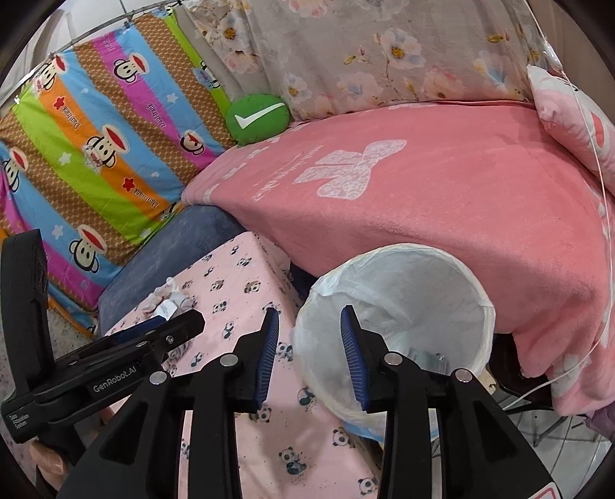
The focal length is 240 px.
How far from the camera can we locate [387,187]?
39.8cm

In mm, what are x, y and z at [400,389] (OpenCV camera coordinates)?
(30, 43, 65)

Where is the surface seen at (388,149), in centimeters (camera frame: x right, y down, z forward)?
(18.8, -25.8, 50.1)

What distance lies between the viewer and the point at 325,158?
595 mm

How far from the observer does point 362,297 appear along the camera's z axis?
1.195ft

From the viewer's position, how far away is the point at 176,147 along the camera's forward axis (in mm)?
937

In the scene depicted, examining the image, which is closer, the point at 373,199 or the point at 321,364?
the point at 321,364

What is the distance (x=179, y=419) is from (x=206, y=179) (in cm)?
111.1

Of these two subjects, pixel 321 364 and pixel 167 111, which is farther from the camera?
pixel 167 111

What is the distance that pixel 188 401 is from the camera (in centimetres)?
6.5

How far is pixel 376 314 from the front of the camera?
1.338 ft

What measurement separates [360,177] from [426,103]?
1.826ft

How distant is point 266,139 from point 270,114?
0.504ft

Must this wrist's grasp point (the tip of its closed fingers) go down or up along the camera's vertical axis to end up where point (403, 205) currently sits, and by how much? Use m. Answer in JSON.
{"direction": "up", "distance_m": 0.119}

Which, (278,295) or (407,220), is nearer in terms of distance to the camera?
(407,220)

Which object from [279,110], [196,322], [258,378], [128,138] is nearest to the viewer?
[258,378]

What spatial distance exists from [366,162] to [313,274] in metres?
0.31

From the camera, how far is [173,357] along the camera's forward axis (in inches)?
13.83

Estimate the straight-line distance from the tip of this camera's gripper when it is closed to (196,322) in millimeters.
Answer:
84

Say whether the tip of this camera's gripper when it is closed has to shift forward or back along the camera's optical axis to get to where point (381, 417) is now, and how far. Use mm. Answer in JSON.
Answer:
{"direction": "forward", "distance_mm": 54}

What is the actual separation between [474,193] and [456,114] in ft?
1.40

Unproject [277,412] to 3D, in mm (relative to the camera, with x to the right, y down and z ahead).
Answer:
(-37, 182, 239)

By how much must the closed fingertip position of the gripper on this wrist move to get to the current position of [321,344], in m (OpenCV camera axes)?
(0.016, 0.080, 0.178)

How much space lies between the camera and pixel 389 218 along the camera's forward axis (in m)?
0.35

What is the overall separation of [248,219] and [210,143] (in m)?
0.71

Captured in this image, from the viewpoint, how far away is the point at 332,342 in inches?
13.39

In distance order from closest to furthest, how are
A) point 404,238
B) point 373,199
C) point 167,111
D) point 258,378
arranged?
1. point 258,378
2. point 404,238
3. point 373,199
4. point 167,111
